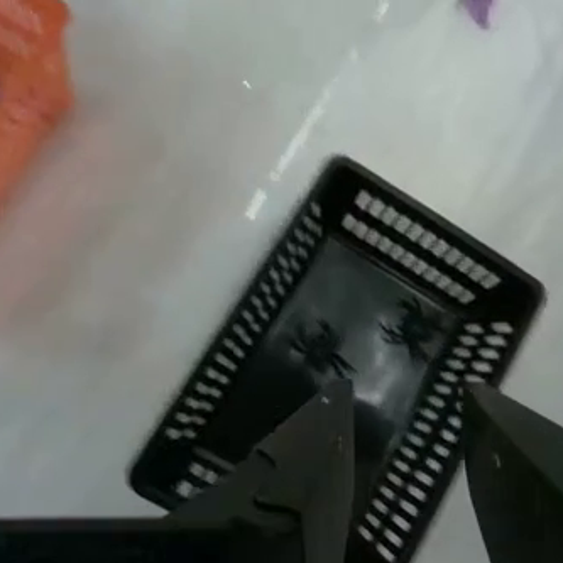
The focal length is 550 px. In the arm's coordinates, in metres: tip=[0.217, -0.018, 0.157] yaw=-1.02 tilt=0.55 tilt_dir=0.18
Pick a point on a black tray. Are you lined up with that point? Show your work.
Black tray: at (340, 366)
Spot straight below the gripper: (309, 402)
Offset right in the image ≈ 0.014 m
Offset up in the image ≈ 0.017 m
Image right, in the arm's axes = (cos(yaw), sin(yaw)) = (cos(-1.02), sin(-1.02)) = (0.523, -0.852)
Image up, in the arm's axes = (-sin(yaw), cos(yaw)) = (0.852, 0.523)
Move = offset right · image right + offset up · image up = 0.014 · (0.523, -0.852) + 0.017 · (0.852, 0.523) = (0.022, -0.003) m
New position = tip + move = (0.217, -0.018) + (0.022, -0.003) = (0.239, -0.021) m
Distance to move = √(0.022² + (-0.003)²) = 0.022 m
Lined up (within 0.02 m)? 0.022 ≥ 0.02, so no
